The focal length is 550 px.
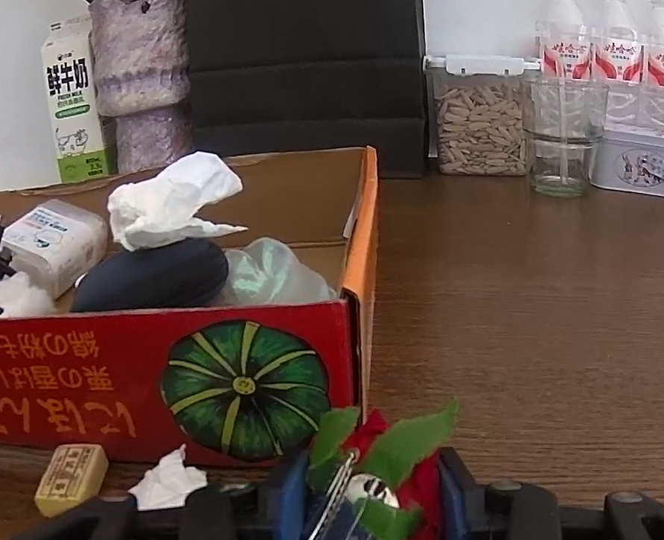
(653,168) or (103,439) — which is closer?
(103,439)

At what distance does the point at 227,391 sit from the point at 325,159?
231mm

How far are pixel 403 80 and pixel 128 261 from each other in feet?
1.278

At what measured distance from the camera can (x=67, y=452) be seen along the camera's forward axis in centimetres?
19.9

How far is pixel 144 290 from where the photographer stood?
0.673 feet

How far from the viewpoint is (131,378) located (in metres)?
0.185

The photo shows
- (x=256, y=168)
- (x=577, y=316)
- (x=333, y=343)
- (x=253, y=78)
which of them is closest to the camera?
(x=333, y=343)

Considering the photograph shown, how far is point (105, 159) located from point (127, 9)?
0.206m

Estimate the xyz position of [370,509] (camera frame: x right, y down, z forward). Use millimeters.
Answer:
(8, 53, 114)

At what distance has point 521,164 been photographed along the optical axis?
557mm

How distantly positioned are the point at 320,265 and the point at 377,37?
28.4 centimetres

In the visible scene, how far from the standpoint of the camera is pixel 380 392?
243 mm

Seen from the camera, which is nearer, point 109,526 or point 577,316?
point 109,526

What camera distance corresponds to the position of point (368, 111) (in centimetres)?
56.1

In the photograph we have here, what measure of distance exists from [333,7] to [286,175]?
0.251 meters

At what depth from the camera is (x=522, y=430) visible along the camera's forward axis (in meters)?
0.209

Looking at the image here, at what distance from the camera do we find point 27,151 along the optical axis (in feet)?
2.639

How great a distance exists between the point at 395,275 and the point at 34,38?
2.393 ft

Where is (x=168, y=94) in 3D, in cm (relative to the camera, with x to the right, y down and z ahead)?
(-19.2, -20.7, 61.0)

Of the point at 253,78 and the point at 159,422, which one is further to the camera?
the point at 253,78

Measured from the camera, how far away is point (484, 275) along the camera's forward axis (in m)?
0.348

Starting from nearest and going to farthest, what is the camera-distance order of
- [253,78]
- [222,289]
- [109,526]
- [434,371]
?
[109,526] < [222,289] < [434,371] < [253,78]

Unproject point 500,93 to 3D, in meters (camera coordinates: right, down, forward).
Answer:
(0.168, -0.184, 0.529)
